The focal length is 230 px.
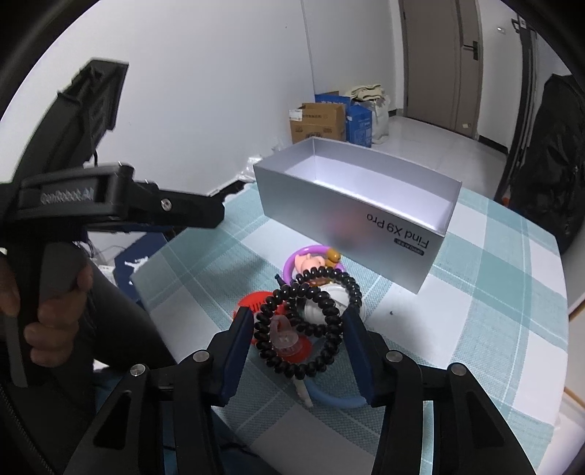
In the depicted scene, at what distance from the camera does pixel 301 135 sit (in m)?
1.06

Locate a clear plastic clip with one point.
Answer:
[283,338]

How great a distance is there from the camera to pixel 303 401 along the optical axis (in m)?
0.11

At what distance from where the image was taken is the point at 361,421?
10.4 cm

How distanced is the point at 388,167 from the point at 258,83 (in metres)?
1.01

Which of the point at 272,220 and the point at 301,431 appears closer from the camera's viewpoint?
the point at 301,431

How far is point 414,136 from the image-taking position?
151.7cm

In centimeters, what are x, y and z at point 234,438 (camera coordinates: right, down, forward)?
(-4.0, 11.5, 10.1)

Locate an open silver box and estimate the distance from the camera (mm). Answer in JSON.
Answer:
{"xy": [351, 205], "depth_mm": 155}

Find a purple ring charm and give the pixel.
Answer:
(311, 261)

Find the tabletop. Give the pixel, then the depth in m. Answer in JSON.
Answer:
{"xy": [486, 292], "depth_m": 0.147}

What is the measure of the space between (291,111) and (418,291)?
112.2 cm

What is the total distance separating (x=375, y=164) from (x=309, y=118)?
953 mm

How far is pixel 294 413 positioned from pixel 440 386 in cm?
9.2

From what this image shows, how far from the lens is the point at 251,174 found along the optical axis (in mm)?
1038

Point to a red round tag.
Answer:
[256, 303]

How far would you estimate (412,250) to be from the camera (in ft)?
0.46

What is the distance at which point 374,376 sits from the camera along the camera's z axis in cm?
6.3

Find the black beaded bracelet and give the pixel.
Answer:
(311, 318)

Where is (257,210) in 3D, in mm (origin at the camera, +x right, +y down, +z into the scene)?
(-49, -51, 259)

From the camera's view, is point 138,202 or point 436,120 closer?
point 138,202

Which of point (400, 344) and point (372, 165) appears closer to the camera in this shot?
point (400, 344)

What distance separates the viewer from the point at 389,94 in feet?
5.70
